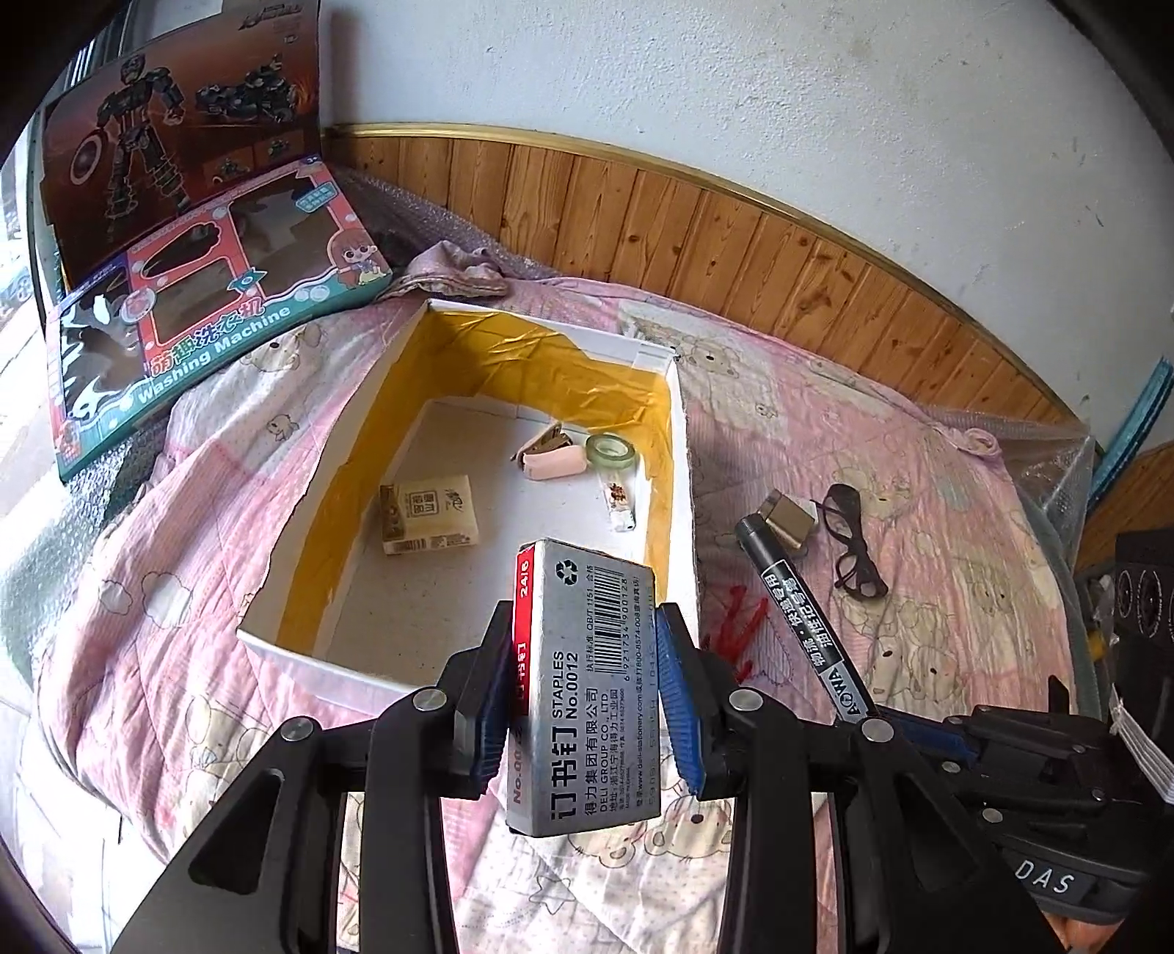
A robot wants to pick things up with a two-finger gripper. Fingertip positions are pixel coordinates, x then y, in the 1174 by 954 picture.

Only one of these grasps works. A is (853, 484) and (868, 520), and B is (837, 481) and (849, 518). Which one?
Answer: B

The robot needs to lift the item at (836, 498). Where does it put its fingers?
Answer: [[819, 479], [860, 514]]

